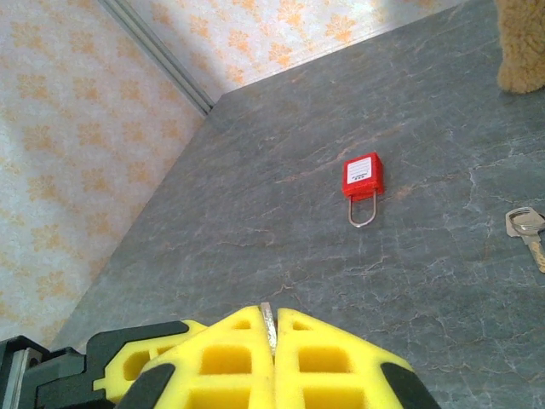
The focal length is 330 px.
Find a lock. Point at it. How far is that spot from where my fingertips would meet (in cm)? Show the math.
Where the fingertips would meet: pixel (277, 327), depth ≈ 9.3 cm
Lock: pixel (362, 181), depth ≈ 34.1 cm
Ahead = object depth − fingertip depth = 34.1 − 9.3 = 24.8 cm
Right of the fingertips ≈ 8.8 cm
Down from the fingertips ≈ -5.6 cm
Straight-line distance = √(ahead² + right² + down²) = √(24.8² + 8.8² + (-5.6)²) = 26.9 cm
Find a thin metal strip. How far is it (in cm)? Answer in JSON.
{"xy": [205, 101], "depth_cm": 87.0}
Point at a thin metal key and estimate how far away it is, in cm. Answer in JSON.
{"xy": [526, 221], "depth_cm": 24.0}
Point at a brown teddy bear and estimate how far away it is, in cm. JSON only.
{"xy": [521, 76], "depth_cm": 29.8}
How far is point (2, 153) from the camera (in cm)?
58.0
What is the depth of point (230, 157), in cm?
59.7
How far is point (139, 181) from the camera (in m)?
0.761
